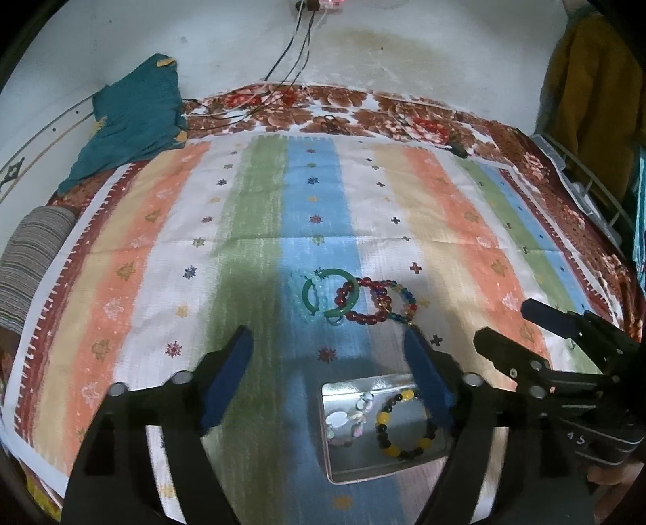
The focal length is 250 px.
| depth to the spot at <434, 271> | 14.3 in |
| the spot at <406, 318> camera range | 12.2 in |
| depth order the spot at <233, 246> vs the spot at <470, 385> - farther | the spot at <233, 246> |
| the spot at <472, 167> range from camera | 25.3 in |
| the spot at <160, 165> distance to camera | 19.4 in |
| viewer distance to the spot at <224, 273> | 12.9 in |
| the spot at <406, 318> to the spot at <160, 165> dist | 25.7 in |
| Distance (the spot at <233, 246>, the spot at <224, 273>) | 2.0 in |
